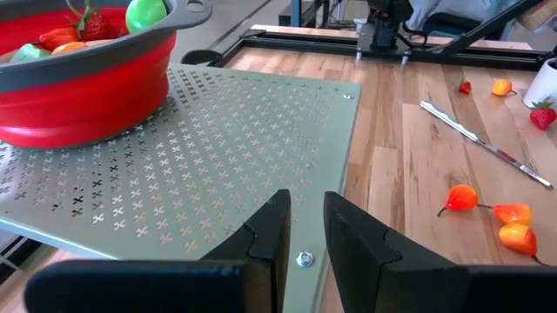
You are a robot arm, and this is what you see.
| depth reading for the spot at 71,21 | 0.279m. |
| nearer the camera, the spot at 456,115 or the spot at 186,75 | The spot at 186,75. |
| the spot at 412,233 z-depth | 0.330m. |
| the spot at 343,223 or the spot at 127,113 farther away | The spot at 127,113. |
| range to the spot at 306,177 | 0.191m. |
| 3D distance between the spot at 456,115 and the spot at 306,177 | 0.446m. |
